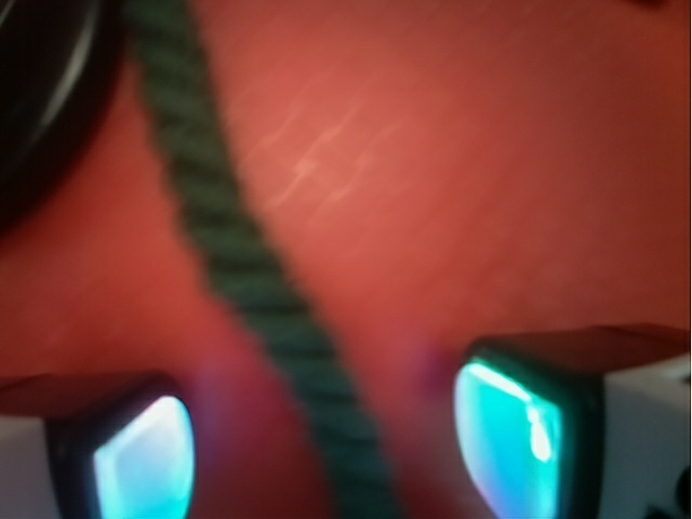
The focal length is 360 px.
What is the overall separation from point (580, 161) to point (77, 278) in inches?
5.08

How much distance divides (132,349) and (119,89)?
64 mm

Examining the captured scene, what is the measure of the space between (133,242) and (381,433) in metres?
0.074

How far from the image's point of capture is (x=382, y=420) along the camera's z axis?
3.30 inches

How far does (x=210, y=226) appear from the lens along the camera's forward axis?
3.31 inches

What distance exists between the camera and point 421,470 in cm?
8.4

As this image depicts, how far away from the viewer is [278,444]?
82 millimetres

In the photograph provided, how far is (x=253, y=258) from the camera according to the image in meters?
0.084

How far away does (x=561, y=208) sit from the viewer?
0.088 m

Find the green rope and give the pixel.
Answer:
(233, 249)

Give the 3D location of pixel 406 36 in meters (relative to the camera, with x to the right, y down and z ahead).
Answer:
(0.020, -0.059, 0.089)

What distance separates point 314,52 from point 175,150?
0.042 metres

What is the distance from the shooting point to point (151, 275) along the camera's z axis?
0.083m

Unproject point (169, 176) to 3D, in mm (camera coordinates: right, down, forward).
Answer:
(-38, -21, 84)

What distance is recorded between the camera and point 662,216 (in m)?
0.090
